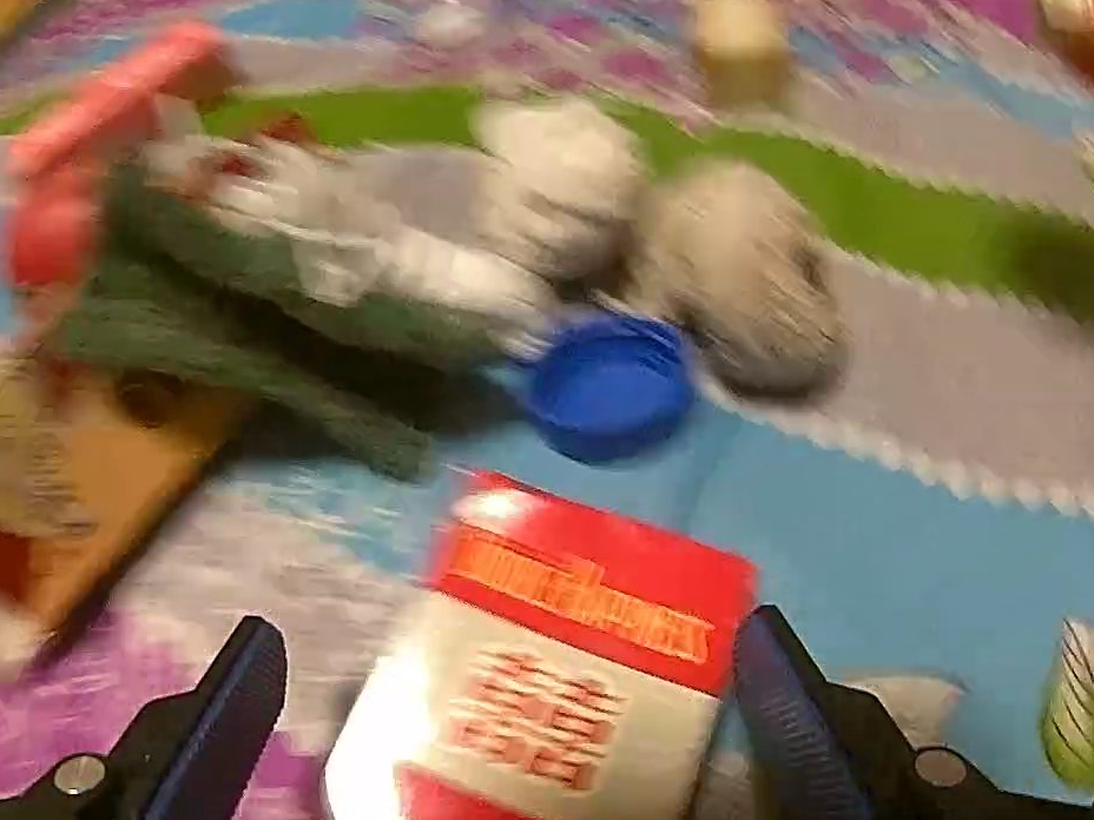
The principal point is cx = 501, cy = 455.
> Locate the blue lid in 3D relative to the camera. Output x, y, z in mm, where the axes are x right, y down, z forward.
(20, -13, 159)
